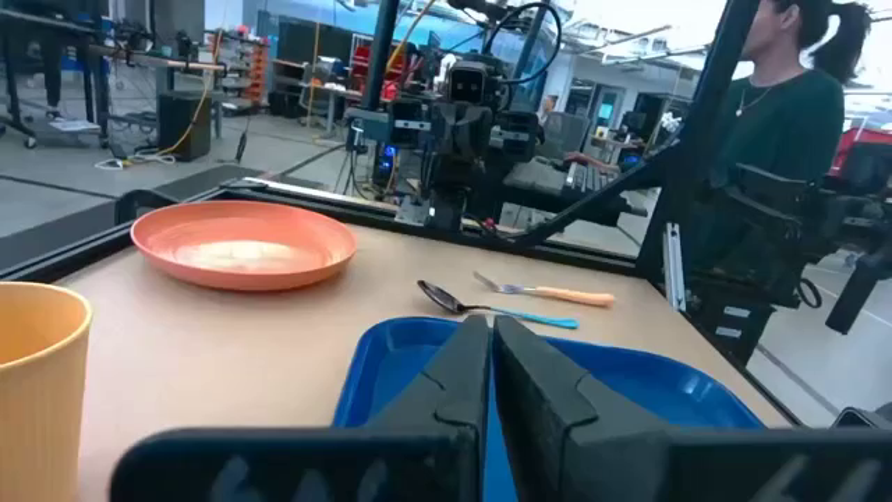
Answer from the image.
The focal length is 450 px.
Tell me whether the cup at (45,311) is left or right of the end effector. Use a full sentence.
The side of the gripper that the cup at (45,311) is on is the left.
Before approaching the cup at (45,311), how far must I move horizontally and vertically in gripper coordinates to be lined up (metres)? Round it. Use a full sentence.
The alignment correction needed for the cup at (45,311) in the gripper's own frame is 0.24 m to the left and 0.06 m down.
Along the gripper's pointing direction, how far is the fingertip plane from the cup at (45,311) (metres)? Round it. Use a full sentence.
The cup at (45,311) lies ahead of the gripper tips, along the gripper axis, by 0.13 m.
